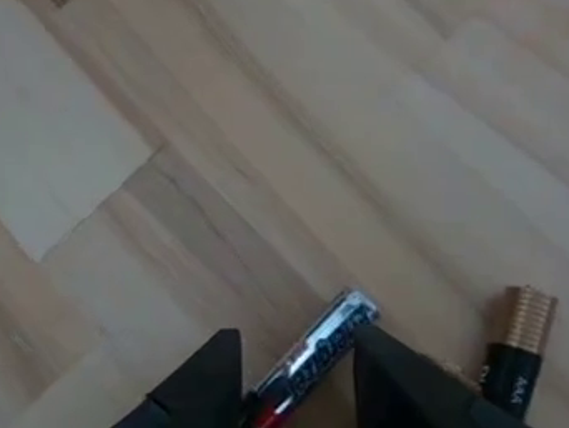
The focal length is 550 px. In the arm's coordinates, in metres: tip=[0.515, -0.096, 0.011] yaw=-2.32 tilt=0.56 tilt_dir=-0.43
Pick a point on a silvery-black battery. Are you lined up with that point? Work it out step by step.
Silvery-black battery: pixel (313, 357)
Where the gripper would land: (292, 347)
Error right in the image ≈ 0.004 m
Error up in the image ≈ -0.002 m
Image right, in the arm's axes = (cos(yaw), sin(yaw)) = (cos(-2.32), sin(-2.32)) = (-0.681, -0.732)
Image up, in the arm's axes = (-sin(yaw), cos(yaw)) = (0.732, -0.681)
Move = error right × image right + error up × image up = 0.004 × (-0.681, -0.732) + (-0.002) × (0.732, -0.681) = (-0.004, -0.002) m
Goal = tip + move = (0.515, -0.096) + (-0.004, -0.002) = (0.511, -0.098) m
Length of the move = √((-0.004)² + (-0.002)²) = 0.004 m
Lined up (within 0.02 m)? 0.004 < 0.02, so yes
